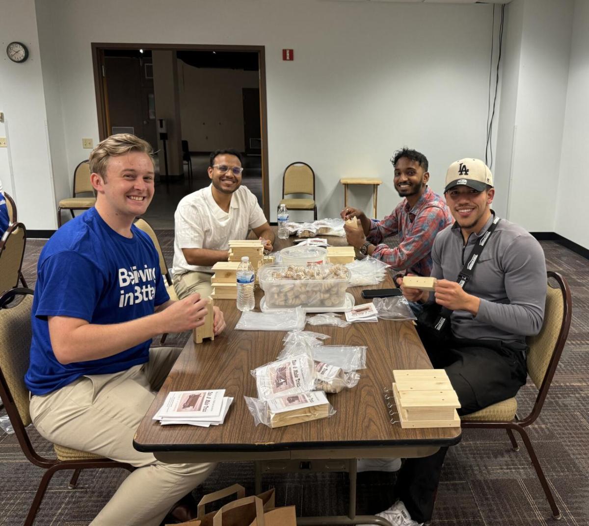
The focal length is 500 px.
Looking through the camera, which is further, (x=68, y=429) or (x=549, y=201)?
(x=549, y=201)

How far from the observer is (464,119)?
6469 mm

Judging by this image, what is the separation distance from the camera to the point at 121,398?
1.53 meters

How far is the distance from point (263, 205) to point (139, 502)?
547cm

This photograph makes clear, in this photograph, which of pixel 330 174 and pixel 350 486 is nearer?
pixel 350 486

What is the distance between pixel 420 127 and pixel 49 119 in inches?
183

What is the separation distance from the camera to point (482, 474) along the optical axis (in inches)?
82.0

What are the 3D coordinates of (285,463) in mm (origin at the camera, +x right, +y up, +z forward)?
(-29, -668, 1650)

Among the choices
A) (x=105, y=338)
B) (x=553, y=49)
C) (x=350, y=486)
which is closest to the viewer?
(x=105, y=338)

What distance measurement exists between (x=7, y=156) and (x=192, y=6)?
2931 mm

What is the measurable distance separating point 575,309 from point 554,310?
101 inches

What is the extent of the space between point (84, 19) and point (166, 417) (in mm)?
6237

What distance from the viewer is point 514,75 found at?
5855 millimetres

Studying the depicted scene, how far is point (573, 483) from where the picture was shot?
201 centimetres

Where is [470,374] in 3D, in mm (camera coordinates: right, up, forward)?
(606, -384, 1704)

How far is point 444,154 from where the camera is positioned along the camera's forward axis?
259 inches

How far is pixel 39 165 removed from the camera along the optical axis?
609 cm

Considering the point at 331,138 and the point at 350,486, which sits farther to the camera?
the point at 331,138

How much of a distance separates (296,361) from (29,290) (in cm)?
103

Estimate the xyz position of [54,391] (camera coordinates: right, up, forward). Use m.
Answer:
(-0.73, -0.39, 1.51)

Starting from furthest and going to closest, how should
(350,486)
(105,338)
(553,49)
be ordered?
1. (553,49)
2. (350,486)
3. (105,338)

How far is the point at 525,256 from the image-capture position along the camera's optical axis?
1.73m

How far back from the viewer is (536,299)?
1.71 meters
